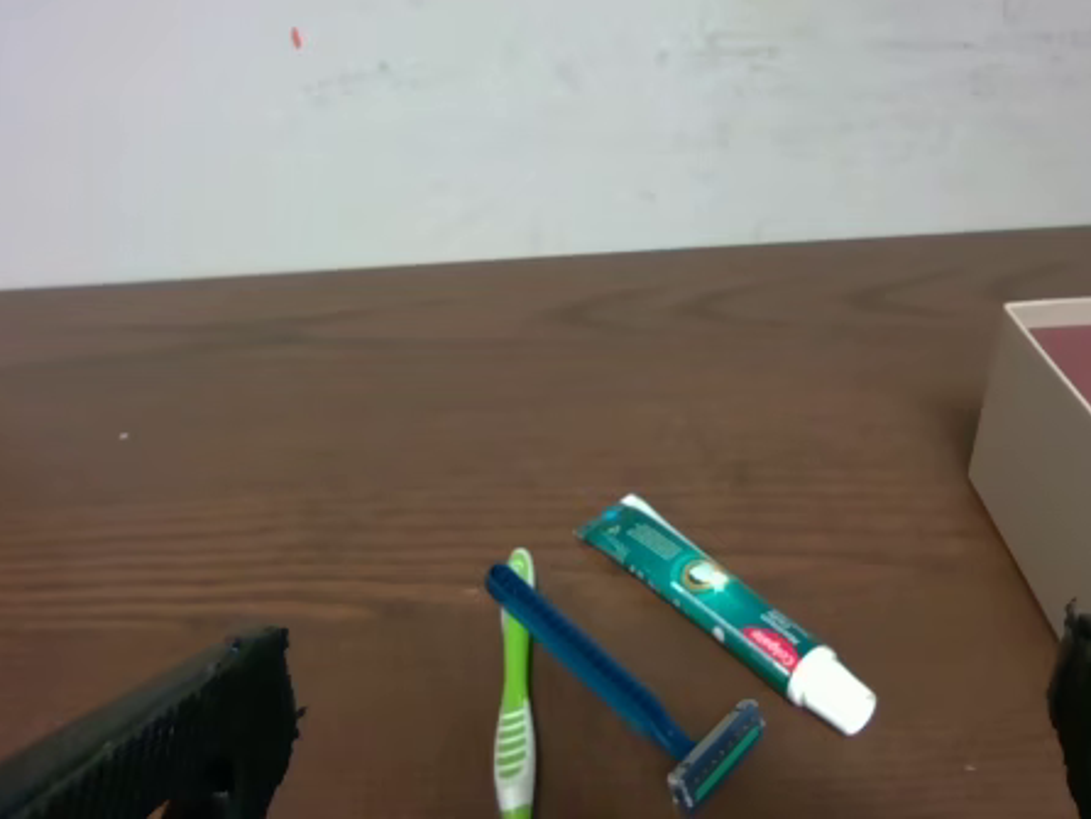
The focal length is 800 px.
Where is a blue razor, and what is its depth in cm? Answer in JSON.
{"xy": [708, 759], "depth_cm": 24.7}
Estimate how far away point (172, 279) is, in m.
0.606
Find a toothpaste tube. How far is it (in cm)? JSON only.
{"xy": [627, 534], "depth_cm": 33.2}
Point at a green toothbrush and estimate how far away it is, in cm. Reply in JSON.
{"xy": [517, 734], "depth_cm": 25.1}
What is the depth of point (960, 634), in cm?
29.9
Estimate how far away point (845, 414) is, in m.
0.424
